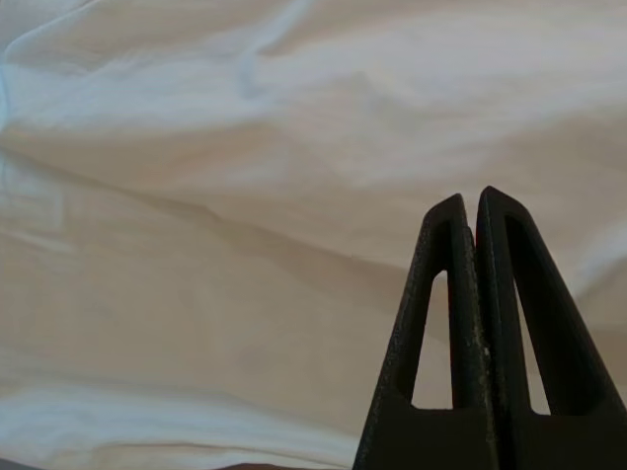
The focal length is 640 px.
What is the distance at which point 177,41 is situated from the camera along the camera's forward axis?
1.182 feet

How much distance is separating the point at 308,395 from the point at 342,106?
9.63 inches

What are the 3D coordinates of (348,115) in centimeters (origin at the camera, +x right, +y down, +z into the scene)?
(1.8, -6.0, 32.2)

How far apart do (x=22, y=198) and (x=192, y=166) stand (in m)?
0.15

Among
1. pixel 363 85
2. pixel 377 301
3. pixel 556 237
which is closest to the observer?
pixel 556 237

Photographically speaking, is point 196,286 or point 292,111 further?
point 196,286

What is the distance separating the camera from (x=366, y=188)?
314mm

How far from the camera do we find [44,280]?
0.50 meters

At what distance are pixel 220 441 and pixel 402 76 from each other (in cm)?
33.2

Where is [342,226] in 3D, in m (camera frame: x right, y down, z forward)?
(0.016, -0.004, 0.332)

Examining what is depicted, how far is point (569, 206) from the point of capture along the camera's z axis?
29.0 centimetres

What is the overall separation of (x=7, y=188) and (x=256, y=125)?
0.21 m

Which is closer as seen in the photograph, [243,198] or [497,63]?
[497,63]

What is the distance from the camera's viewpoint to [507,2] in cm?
32.2

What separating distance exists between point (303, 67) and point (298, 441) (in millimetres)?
296

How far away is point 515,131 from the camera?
0.29 metres

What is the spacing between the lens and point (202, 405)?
526mm

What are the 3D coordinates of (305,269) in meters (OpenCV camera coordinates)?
(-0.003, 0.022, 0.420)

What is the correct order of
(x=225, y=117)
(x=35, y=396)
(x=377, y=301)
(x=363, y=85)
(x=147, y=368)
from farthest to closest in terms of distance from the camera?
(x=35, y=396)
(x=147, y=368)
(x=377, y=301)
(x=225, y=117)
(x=363, y=85)

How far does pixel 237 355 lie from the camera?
485 mm

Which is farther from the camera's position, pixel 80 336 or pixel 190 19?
pixel 80 336

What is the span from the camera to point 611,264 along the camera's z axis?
0.29 meters

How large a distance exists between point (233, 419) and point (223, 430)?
12 mm
